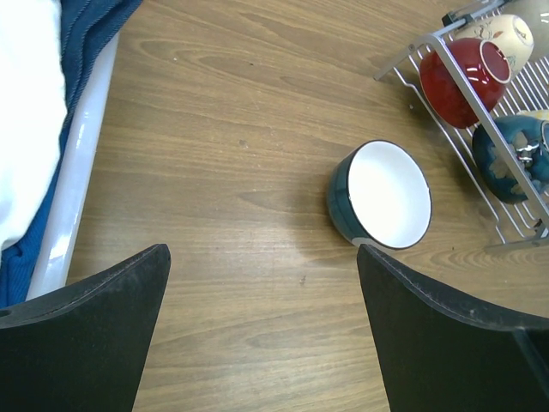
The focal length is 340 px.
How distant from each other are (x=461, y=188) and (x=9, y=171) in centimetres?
51.9

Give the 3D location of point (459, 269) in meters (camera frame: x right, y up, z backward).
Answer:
(0.245, -0.079, -0.446)

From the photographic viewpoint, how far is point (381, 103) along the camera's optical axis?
17.99 inches

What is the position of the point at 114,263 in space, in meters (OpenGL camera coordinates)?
(-0.131, -0.043, -0.269)

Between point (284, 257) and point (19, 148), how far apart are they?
0.23 m

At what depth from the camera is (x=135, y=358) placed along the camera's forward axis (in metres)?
0.12

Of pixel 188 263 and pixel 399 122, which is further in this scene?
pixel 399 122

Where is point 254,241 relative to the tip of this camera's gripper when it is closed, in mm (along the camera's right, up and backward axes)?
(-15, -12, -177)

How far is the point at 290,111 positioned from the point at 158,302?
11.67 inches

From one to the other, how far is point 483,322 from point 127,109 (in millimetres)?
317

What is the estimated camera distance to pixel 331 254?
362 millimetres

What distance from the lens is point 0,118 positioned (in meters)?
0.15

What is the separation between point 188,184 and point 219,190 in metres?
0.03

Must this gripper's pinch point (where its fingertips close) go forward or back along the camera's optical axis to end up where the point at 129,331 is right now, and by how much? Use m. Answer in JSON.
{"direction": "back", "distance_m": 0.038}

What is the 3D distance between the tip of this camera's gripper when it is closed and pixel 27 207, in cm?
11.3

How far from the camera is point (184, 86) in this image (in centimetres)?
33.3

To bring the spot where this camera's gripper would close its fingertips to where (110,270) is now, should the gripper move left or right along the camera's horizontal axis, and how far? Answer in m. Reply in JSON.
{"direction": "left", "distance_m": 0.048}

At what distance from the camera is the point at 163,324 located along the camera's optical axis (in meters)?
0.27

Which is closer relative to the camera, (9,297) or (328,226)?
(9,297)

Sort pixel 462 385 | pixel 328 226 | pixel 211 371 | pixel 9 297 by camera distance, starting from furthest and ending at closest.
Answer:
pixel 328 226 → pixel 211 371 → pixel 9 297 → pixel 462 385

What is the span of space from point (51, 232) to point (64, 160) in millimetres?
38

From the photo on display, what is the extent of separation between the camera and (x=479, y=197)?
1.654 feet

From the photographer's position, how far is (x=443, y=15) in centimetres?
58.7

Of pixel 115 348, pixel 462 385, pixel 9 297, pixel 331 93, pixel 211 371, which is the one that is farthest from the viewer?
pixel 331 93

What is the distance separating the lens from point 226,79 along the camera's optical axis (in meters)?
0.36

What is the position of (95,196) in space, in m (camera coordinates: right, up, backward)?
(-0.149, 0.012, -0.274)

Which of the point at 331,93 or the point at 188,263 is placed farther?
the point at 331,93
